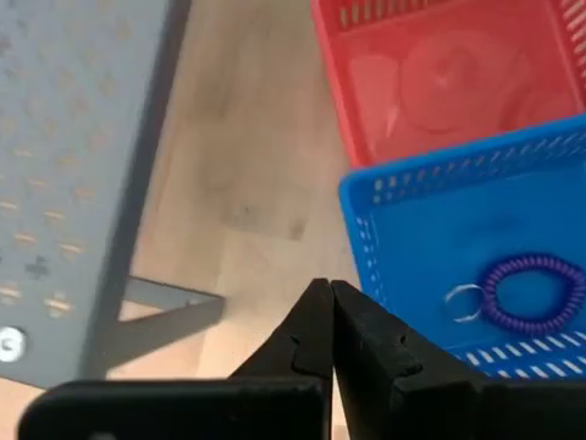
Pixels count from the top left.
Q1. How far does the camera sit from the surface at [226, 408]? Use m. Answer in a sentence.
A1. Looking through the camera, the surface at [226, 408] is about 0.035 metres away.

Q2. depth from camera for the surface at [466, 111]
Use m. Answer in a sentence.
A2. Along the camera's viewing axis, the surface at [466, 111] is 0.228 metres out.

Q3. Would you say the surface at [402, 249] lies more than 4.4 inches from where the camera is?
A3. yes

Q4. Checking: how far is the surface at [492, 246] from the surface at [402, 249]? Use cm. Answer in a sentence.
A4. A string stretched from the surface at [492, 246] to the surface at [402, 249] would measure 5.0 centimetres.

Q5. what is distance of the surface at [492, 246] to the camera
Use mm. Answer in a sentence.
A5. Relative to the camera, the surface at [492, 246] sits at a depth of 220 millimetres.

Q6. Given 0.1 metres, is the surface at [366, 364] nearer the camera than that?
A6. yes

